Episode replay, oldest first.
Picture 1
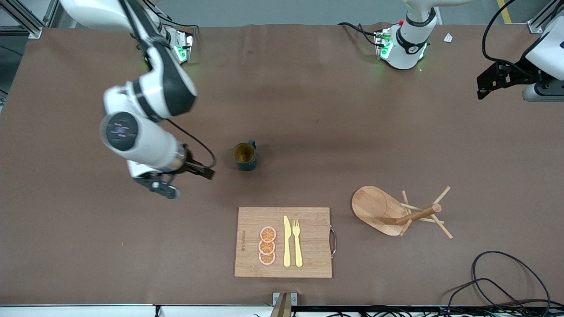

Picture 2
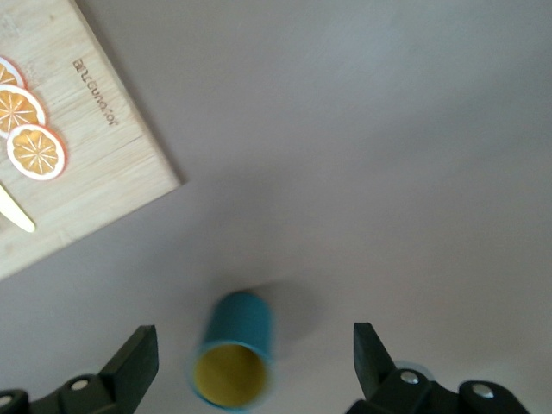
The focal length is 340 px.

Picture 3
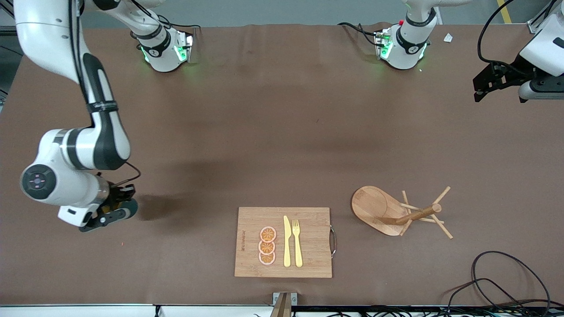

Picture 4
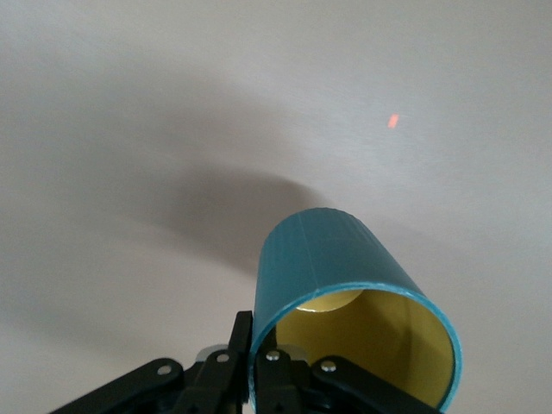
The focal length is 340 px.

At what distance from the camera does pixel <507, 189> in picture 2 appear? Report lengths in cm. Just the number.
35.8
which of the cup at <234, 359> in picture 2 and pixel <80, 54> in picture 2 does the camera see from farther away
cup at <234, 359> in picture 2
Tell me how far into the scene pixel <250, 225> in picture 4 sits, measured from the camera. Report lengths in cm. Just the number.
28.2
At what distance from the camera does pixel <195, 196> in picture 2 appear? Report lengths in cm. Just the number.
37.0
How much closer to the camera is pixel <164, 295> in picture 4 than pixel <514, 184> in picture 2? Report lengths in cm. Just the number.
5.9
